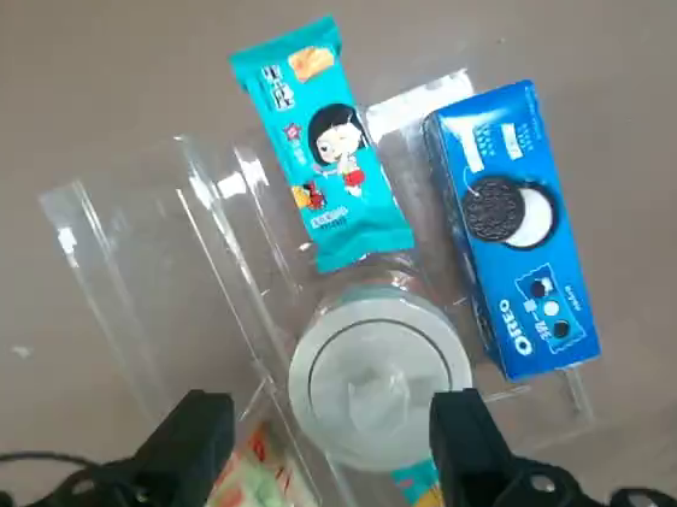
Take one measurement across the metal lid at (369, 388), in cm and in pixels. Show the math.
Real span ~ 8.1 cm
Opposite edges: (330, 456), (422, 299)
Apparent span = sqrt((422 - 330)**2 + (456 - 299)**2) = 182 px
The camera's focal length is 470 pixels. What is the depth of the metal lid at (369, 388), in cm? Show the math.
Depth = focal length * real span / apparent span = 470 * 8.1 / 182 = 20.9 cm
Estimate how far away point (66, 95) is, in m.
0.35
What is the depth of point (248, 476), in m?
0.20
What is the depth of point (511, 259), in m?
0.28
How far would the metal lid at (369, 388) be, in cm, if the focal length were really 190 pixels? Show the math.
Depth = focal length * real span / apparent span = 190 * 8.1 / 182 = 8.5 cm
